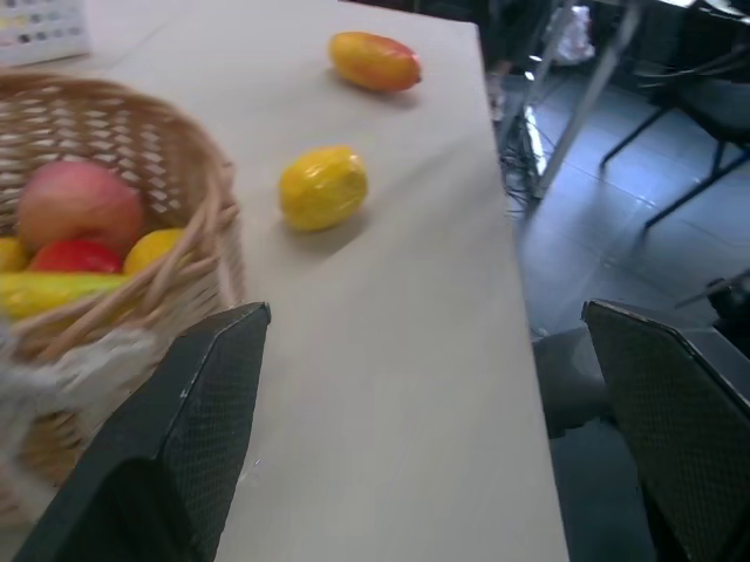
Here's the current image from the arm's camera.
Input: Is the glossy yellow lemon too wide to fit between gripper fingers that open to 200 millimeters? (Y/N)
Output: N
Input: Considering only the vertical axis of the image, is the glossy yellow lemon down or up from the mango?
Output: down
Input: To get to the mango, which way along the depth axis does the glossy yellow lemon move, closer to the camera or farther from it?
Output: farther
